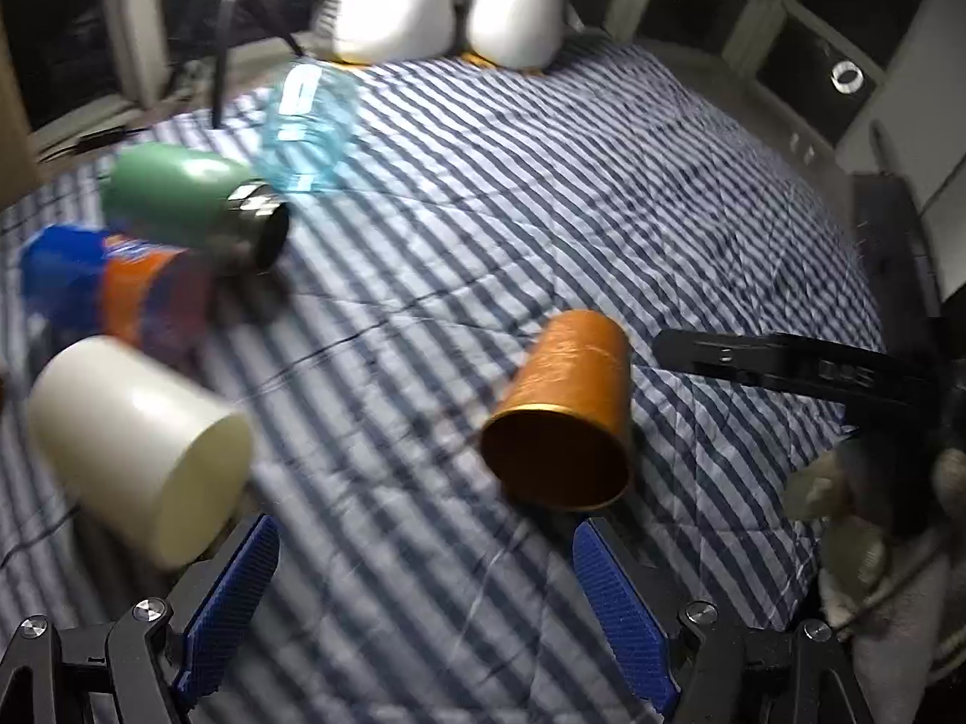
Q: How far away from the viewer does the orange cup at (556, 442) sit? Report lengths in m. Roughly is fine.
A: That's 0.24 meters.
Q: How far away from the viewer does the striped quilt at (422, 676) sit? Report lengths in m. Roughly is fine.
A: That's 0.19 meters.
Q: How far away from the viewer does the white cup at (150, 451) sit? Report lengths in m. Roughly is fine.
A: That's 0.14 meters.
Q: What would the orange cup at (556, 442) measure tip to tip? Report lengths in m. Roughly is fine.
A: Maybe 0.10 meters.
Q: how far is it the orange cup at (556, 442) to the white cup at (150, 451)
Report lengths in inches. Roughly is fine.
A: ~8 inches
